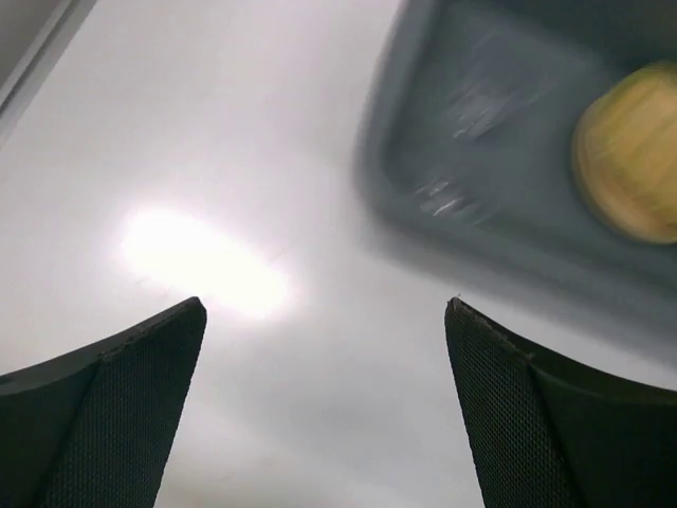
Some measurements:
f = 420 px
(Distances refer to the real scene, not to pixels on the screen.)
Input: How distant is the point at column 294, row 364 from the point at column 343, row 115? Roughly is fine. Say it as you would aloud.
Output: twenty-nine centimetres
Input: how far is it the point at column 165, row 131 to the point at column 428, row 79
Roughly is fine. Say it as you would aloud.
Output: thirty-two centimetres
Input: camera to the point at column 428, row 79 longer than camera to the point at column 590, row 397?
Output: yes
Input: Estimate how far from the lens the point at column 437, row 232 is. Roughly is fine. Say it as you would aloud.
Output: thirty-four centimetres
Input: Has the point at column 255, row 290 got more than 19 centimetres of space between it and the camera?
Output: yes
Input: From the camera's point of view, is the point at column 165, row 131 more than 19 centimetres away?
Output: yes
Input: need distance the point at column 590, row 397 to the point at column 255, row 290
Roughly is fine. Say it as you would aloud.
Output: forty centimetres
